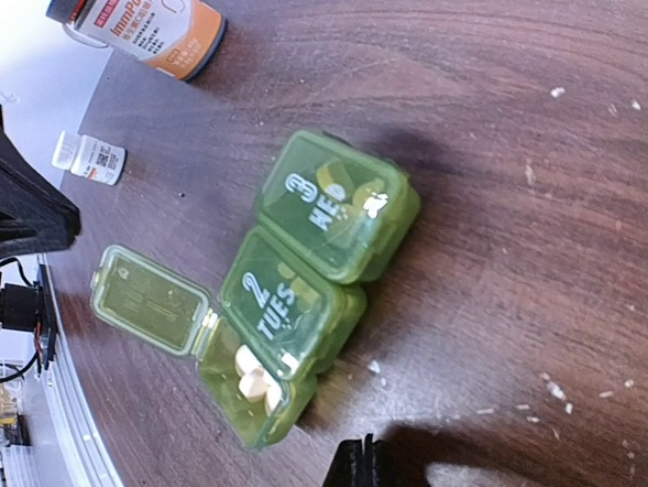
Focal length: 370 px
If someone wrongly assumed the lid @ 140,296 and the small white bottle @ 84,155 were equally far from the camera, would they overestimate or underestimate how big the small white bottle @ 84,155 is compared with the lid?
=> Underestimate
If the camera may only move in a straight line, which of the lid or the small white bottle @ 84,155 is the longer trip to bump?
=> The small white bottle
